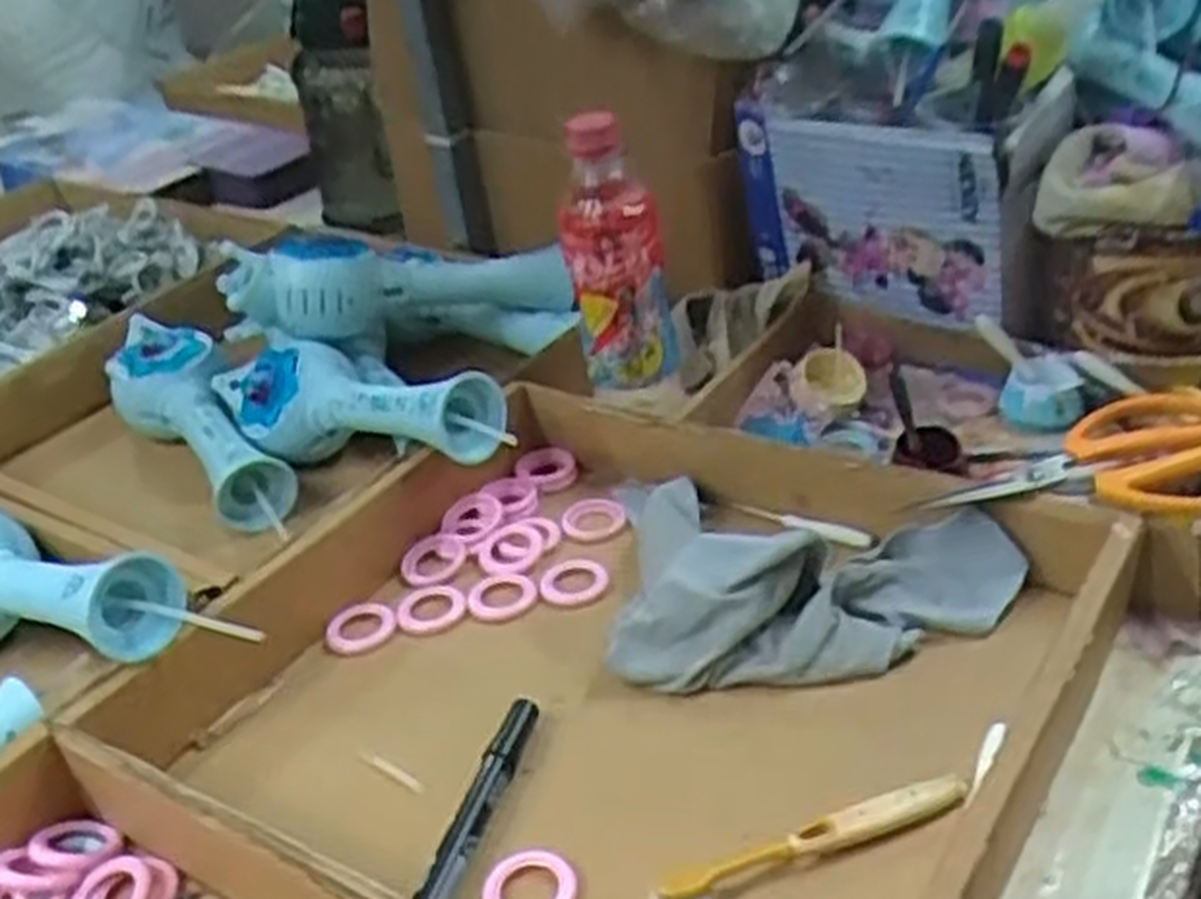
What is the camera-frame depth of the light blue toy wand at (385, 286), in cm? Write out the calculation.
Edges: (216, 288), (574, 288)
Real size across the view ≈ 24.3 cm
Apparent size = 574 - 216 = 358 px
Focal length ≈ 1200 px
Depth = focal length * real size / apparent size = 1200 * 24.3 / 358 = 81.5 cm
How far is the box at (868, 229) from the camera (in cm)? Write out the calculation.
Edges: (747, 202), (999, 202)
Real size across the view ≈ 16.5 cm
Apparent size = 999 - 747 = 252 px
Depth = focal length * real size / apparent size = 1200 * 16.5 / 252 = 78.6 cm
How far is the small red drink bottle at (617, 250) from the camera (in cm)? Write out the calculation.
Edges: (591, 111), (633, 390)
Real size across the view ≈ 17.3 cm
Apparent size = sqrt((633 - 591)^2 + (390 - 111)^2) = 282 px
Depth = focal length * real size / apparent size = 1200 * 17.3 / 282 = 73.6 cm
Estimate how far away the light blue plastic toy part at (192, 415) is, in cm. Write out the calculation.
Edges: (126, 334), (295, 506)
Real size across the view ≈ 15.8 cm
Apparent size = sqrt((295 - 126)^2 + (506 - 334)^2) = 241 px
Depth = focal length * real size / apparent size = 1200 * 15.8 / 241 = 78.7 cm
